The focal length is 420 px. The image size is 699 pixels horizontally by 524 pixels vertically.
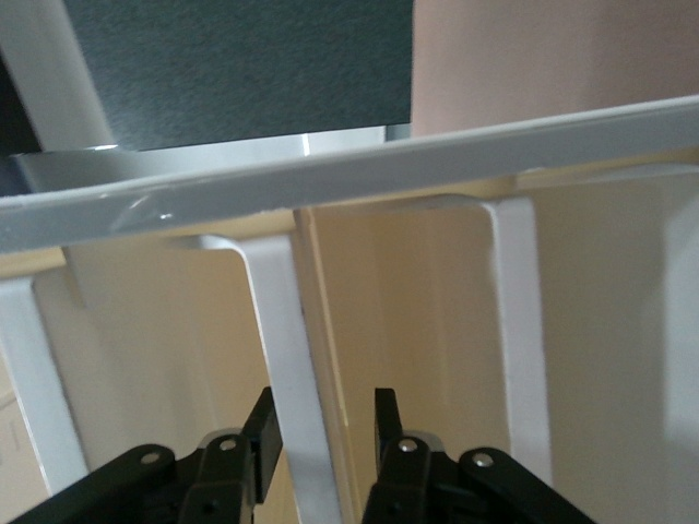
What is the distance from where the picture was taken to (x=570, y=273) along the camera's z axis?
202 mm

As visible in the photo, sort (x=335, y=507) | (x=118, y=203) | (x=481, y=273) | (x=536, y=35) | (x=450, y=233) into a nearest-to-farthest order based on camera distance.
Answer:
(x=118, y=203)
(x=335, y=507)
(x=481, y=273)
(x=450, y=233)
(x=536, y=35)

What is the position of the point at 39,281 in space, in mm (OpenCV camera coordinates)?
(-82, 4, 110)

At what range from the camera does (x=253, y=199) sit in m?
0.099

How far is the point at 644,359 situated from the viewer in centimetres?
16.9

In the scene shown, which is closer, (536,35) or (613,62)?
(613,62)

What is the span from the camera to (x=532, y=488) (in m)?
0.097

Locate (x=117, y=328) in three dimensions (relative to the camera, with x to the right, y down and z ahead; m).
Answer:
(-0.077, 0.020, 0.138)

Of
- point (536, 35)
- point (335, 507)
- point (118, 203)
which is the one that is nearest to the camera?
point (118, 203)

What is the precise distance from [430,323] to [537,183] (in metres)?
0.118

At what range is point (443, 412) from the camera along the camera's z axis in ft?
0.957

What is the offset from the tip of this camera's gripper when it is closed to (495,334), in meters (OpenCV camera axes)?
(0.076, -0.031, 0.030)

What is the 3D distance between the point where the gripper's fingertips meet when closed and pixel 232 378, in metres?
0.084

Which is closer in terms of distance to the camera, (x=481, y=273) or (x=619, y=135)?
(x=619, y=135)

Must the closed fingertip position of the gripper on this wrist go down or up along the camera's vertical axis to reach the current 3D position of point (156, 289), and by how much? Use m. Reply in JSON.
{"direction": "up", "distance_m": 0.053}

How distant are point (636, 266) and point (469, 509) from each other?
118 mm

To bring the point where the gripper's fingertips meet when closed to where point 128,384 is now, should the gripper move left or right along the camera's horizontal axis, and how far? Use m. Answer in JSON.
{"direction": "left", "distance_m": 0.064}

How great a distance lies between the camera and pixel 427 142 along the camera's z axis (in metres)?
0.101

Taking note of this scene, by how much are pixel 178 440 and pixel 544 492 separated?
135 mm

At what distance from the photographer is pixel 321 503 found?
12.1cm

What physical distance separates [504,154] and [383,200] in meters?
0.034

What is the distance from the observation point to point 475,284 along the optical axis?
204 millimetres

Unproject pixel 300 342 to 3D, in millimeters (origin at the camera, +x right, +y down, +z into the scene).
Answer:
(-14, 20, 110)

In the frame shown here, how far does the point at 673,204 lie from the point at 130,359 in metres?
0.191

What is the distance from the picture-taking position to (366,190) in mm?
101

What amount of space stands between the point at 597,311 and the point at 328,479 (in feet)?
0.476

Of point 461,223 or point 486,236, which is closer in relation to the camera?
point 486,236
